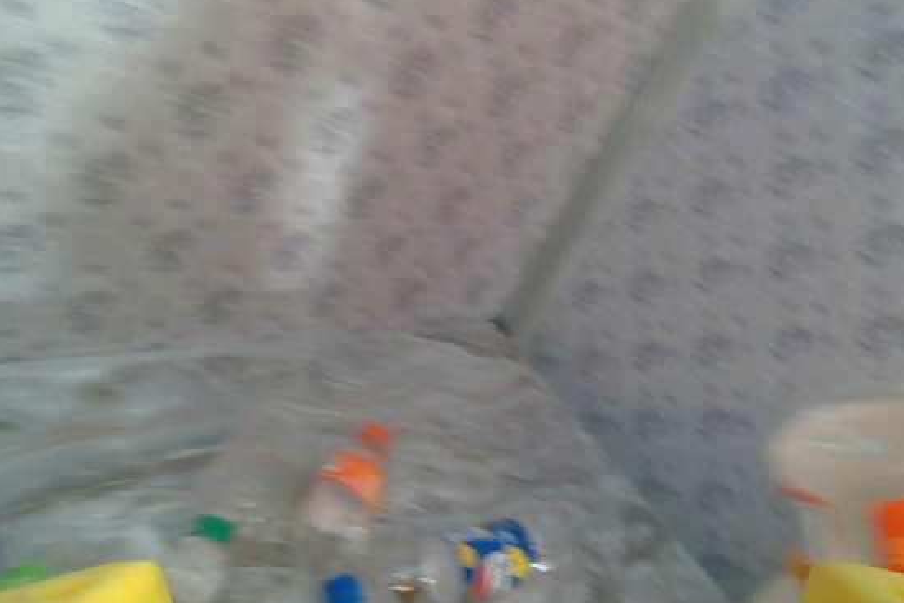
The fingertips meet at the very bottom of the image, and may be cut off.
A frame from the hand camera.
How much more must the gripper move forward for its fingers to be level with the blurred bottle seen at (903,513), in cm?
About 8 cm
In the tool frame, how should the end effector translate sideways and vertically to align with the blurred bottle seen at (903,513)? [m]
0.12 m to the right / 0.05 m down
